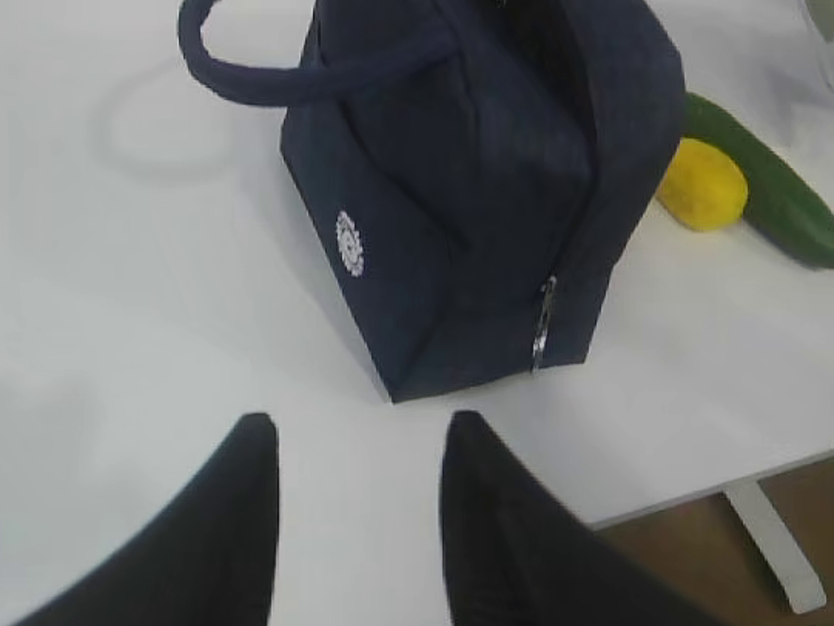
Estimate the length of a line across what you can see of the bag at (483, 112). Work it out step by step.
Actual size ≈ 20.9 cm
Edge pixels: (311, 219), (650, 10)
Size in pixels = √((650 - 311)² + (219 - 10)²) = 398 px
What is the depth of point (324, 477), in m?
0.377
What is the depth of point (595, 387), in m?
0.428
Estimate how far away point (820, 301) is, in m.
0.488
